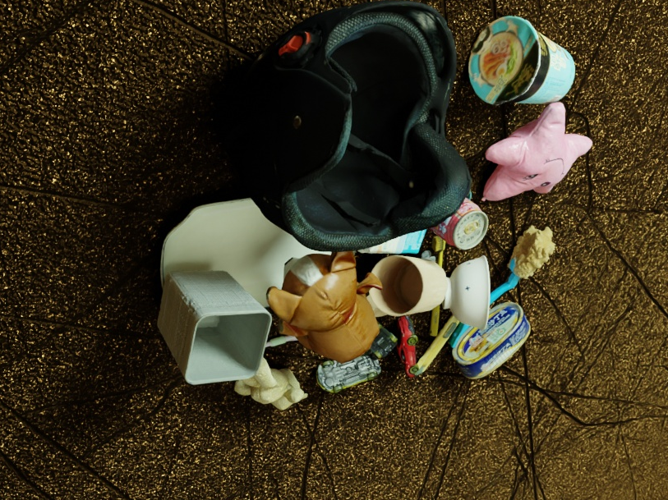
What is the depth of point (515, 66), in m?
0.951
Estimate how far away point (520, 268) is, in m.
1.223
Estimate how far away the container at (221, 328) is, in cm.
86.0
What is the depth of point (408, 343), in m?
1.177
